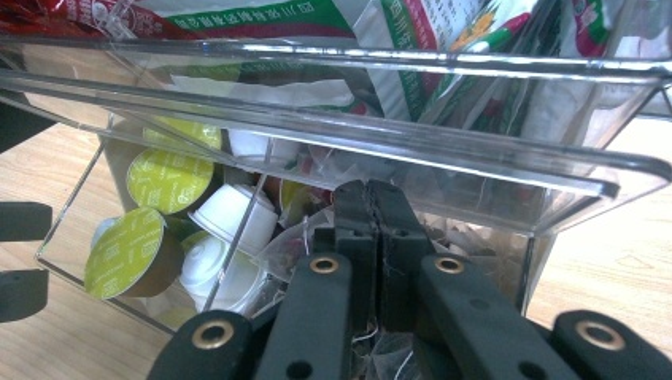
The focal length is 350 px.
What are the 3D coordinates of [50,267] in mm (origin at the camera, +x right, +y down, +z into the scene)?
(-168, 46, 200)

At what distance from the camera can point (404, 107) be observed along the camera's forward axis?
109 mm

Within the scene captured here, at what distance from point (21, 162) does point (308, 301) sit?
565 mm

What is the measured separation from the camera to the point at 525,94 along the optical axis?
0.095 meters

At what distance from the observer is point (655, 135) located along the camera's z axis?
348mm

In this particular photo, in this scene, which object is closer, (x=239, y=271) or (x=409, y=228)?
(x=409, y=228)

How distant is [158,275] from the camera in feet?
0.598

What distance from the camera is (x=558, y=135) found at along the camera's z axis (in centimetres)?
9.2

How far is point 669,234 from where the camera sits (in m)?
0.263

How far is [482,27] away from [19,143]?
0.637 meters

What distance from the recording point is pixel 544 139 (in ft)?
0.320

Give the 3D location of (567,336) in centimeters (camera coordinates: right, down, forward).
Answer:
(3.7, 2.3, 5.5)

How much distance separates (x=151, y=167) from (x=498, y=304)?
0.704 ft

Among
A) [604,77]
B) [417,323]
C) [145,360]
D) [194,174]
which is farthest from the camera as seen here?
[145,360]

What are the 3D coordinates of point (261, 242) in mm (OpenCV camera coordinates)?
(-42, 29, 193)

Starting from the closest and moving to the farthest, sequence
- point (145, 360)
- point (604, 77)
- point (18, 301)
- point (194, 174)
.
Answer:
point (604, 77) < point (18, 301) < point (194, 174) < point (145, 360)

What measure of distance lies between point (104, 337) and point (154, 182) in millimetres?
133

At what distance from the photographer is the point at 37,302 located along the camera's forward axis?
0.542 ft

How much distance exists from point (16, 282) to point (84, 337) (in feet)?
0.400

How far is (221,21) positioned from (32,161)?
497 mm

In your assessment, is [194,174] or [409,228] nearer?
[409,228]

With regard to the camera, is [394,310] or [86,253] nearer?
[394,310]

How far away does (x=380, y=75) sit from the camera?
0.091m
